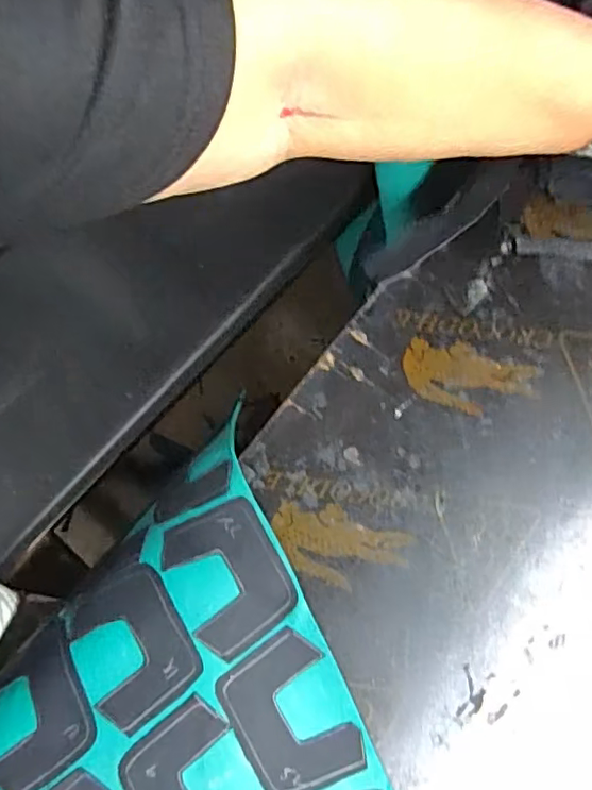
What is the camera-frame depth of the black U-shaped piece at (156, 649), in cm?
44.9
